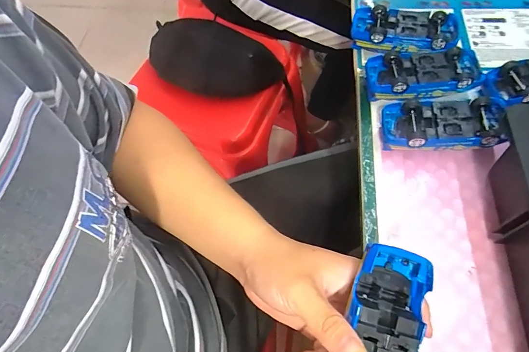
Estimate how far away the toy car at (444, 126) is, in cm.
38.6
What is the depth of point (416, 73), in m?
0.399
